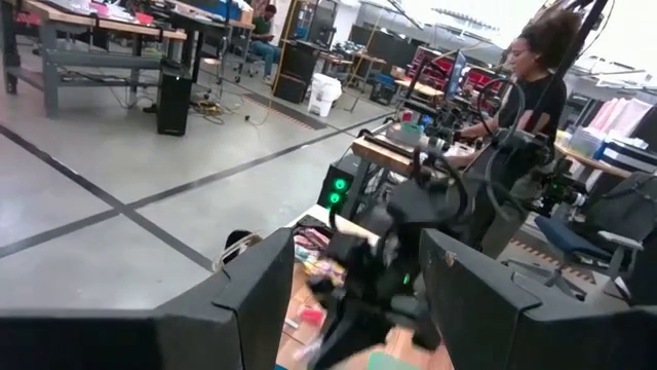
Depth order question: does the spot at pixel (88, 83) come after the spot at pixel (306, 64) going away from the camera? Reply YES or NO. NO
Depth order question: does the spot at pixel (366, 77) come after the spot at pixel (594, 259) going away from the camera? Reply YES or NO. YES
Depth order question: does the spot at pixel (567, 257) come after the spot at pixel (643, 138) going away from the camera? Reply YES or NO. NO
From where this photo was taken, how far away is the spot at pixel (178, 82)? 10.3 feet
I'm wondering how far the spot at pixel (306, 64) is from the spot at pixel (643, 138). 14.5 feet
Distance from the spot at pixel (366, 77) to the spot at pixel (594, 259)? 13.9 feet
